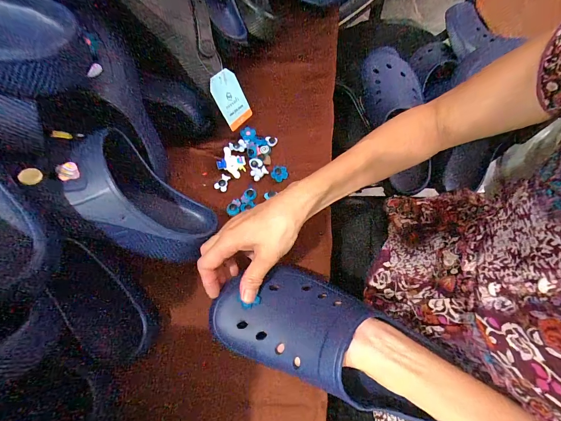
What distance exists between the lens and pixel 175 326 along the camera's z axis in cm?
37.6

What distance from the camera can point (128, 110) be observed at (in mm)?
412

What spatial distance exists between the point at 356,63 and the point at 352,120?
118 millimetres

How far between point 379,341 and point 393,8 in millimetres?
1915

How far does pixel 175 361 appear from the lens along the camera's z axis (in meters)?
0.360

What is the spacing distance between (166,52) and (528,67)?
404mm

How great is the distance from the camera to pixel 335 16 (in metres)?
0.614

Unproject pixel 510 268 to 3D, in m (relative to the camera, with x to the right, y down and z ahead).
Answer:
(0.225, 0.057, 0.289)

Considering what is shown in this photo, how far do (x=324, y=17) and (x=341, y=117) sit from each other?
0.667 ft

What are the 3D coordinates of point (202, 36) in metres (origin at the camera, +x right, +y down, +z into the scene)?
(-0.107, -0.236, 0.403)

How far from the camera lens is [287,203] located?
288 mm

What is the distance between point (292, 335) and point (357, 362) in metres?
0.068

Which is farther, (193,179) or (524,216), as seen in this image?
(193,179)

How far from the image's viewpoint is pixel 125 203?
0.320 meters

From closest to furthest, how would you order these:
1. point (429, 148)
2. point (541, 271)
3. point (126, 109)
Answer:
point (541, 271) < point (429, 148) < point (126, 109)

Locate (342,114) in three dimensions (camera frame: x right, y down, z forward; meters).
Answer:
(0.139, -0.216, 0.665)

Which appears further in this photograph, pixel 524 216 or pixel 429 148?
pixel 429 148

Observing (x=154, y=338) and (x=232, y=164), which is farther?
(x=232, y=164)

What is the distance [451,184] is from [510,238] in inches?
14.23

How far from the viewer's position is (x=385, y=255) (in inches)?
18.56

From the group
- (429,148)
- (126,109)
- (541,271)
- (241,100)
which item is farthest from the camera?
(241,100)

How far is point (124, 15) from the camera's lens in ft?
1.176

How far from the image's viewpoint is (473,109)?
0.312m
